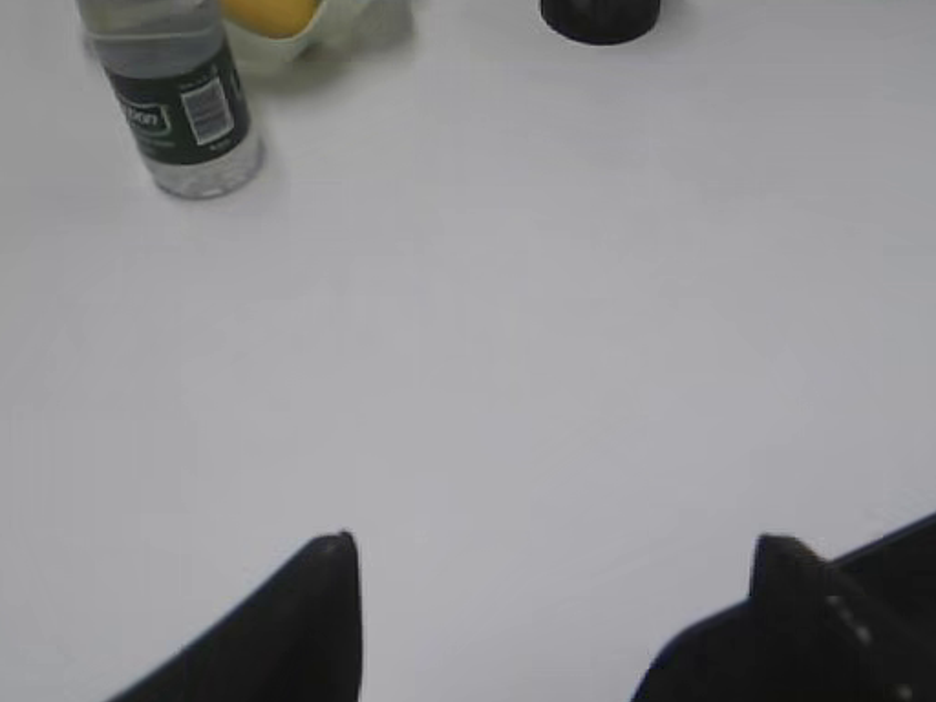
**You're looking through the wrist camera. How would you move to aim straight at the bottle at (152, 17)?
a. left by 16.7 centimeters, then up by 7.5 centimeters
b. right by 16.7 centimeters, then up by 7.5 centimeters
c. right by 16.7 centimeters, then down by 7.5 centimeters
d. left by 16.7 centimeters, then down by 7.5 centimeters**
a. left by 16.7 centimeters, then up by 7.5 centimeters

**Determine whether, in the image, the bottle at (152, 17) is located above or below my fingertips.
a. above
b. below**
a. above

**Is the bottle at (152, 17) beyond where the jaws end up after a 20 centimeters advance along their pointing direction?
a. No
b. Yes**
b. Yes

